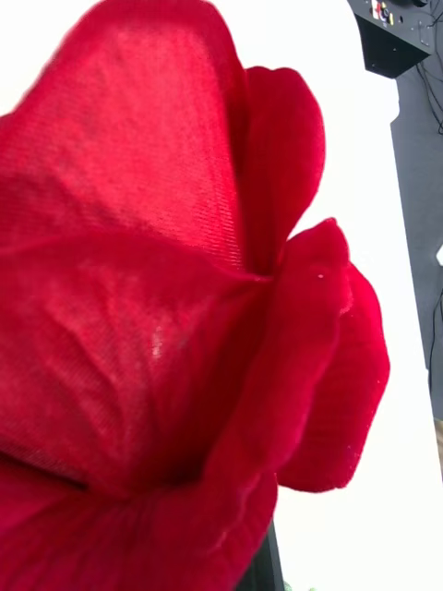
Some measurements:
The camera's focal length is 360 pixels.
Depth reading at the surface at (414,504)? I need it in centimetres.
16.8
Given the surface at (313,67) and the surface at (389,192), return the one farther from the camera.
surface at (313,67)
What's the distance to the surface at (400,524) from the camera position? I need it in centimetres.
17.3
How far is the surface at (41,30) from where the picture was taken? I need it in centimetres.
19.9
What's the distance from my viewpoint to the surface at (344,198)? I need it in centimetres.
16.8
